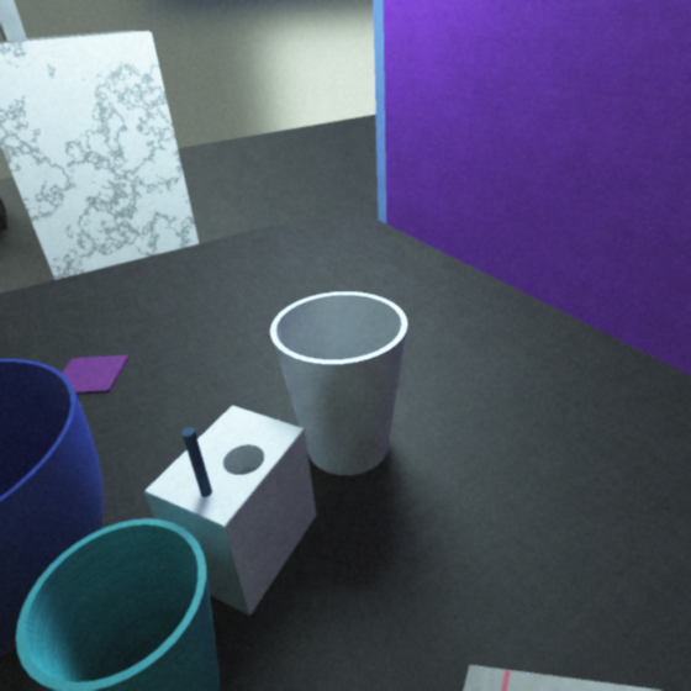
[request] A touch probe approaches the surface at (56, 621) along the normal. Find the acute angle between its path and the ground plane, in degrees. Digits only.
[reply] 7
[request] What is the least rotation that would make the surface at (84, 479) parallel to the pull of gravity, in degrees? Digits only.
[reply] 4
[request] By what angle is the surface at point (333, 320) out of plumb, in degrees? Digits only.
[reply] 7
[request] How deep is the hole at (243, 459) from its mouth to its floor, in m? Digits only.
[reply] 0.018
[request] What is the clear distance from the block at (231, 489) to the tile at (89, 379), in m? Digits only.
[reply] 0.183
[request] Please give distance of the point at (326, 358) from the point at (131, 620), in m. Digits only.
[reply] 0.198
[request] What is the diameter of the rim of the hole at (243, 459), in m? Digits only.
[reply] 0.022
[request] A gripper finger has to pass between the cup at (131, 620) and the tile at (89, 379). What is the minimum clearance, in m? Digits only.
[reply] 0.241
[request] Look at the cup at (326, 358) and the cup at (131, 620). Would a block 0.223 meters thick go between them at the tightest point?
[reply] no
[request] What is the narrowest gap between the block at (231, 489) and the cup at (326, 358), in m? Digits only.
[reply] 0.026
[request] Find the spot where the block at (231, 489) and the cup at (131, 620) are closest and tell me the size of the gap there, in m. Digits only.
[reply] 0.014
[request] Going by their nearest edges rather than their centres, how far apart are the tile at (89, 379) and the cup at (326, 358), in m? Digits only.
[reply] 0.189
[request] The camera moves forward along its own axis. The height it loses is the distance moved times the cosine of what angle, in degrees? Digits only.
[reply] 57
